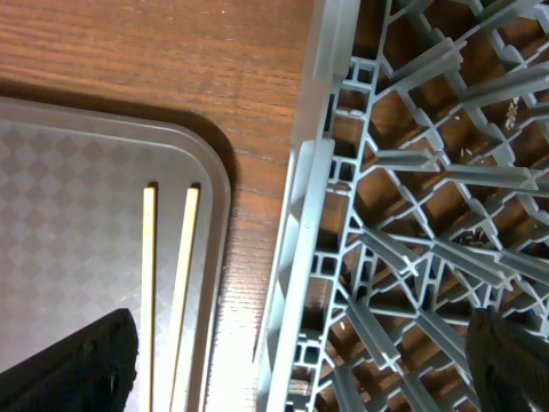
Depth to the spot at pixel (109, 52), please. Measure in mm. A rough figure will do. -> 253 millimetres
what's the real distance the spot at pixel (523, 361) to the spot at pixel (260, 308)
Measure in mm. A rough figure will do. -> 219 millimetres
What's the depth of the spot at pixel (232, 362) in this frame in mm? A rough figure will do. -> 281 millimetres
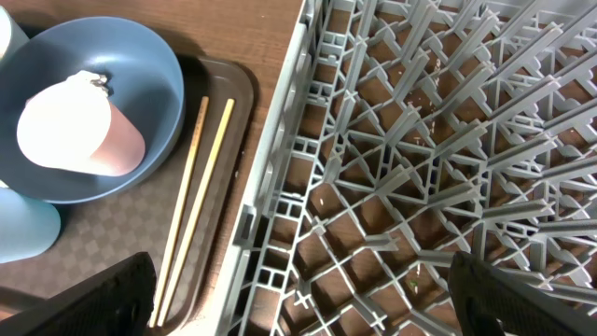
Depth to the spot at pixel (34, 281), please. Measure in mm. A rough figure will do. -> 302 millimetres
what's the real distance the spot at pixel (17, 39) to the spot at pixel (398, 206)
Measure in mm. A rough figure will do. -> 439 millimetres
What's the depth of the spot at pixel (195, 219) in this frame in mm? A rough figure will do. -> 305 millimetres
